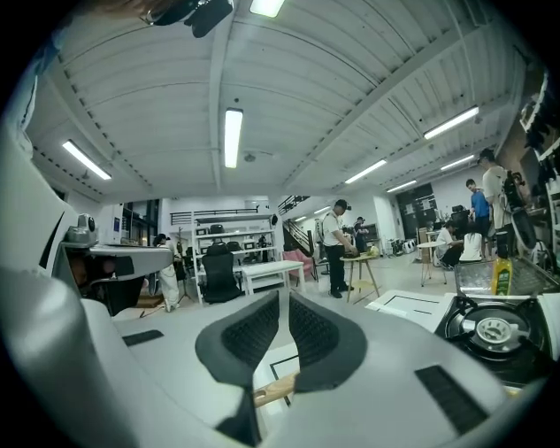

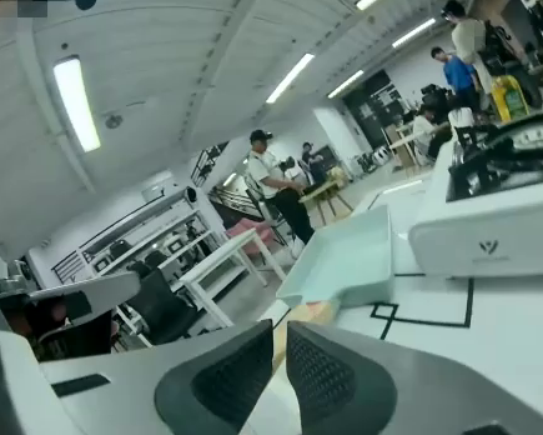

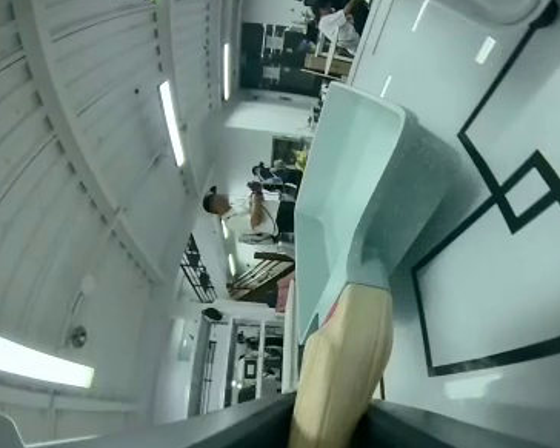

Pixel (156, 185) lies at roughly 12.3 feet from the camera.
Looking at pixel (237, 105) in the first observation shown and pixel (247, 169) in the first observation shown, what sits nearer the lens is pixel (237, 105) in the first observation shown.
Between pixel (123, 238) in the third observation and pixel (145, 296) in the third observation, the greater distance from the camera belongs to pixel (145, 296) in the third observation.
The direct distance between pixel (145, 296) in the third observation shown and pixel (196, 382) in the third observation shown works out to 5.4 feet.
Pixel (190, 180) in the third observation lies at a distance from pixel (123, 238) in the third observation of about 7.3 feet.
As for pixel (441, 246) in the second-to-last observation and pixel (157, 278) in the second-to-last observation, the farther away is pixel (157, 278) in the second-to-last observation.
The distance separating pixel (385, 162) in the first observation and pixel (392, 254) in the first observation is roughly 11.8 feet.
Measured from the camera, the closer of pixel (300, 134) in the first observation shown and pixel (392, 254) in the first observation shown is pixel (300, 134) in the first observation shown.
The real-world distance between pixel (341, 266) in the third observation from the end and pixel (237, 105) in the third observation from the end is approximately 10.3 feet.
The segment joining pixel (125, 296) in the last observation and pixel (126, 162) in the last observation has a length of 5.8 feet.
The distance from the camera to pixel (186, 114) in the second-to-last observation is 9.7 feet.
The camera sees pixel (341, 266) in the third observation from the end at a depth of 7.6 feet.
